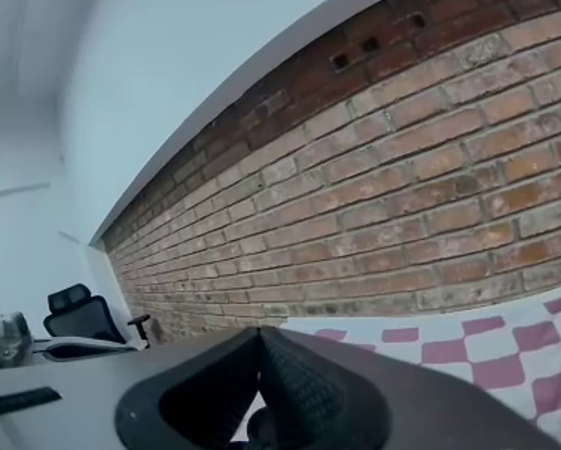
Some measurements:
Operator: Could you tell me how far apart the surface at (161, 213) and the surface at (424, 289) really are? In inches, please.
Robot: about 42.1 in
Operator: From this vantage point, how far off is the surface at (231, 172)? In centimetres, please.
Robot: about 69.3 cm
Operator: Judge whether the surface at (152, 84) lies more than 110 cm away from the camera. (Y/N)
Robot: N
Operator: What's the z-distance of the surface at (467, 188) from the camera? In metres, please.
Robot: about 0.378 m
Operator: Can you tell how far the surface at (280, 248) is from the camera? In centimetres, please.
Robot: about 66.1 cm
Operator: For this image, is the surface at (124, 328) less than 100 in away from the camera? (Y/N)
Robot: Y
